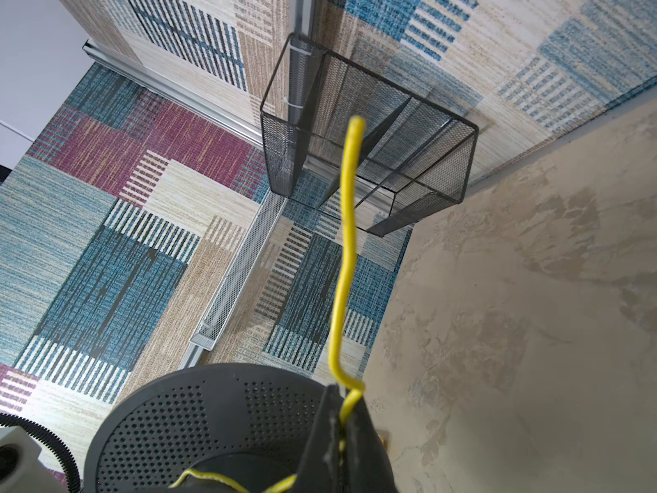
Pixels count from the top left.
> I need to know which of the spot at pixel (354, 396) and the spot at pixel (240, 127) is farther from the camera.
spot at pixel (240, 127)
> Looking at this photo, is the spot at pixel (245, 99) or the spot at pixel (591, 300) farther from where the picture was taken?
spot at pixel (245, 99)
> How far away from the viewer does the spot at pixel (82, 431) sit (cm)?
64.0
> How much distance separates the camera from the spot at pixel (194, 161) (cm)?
75.3
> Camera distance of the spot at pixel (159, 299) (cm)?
69.8
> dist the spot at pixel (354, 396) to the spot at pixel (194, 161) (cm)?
80.3
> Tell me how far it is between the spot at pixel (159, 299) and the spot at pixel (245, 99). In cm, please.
49.3
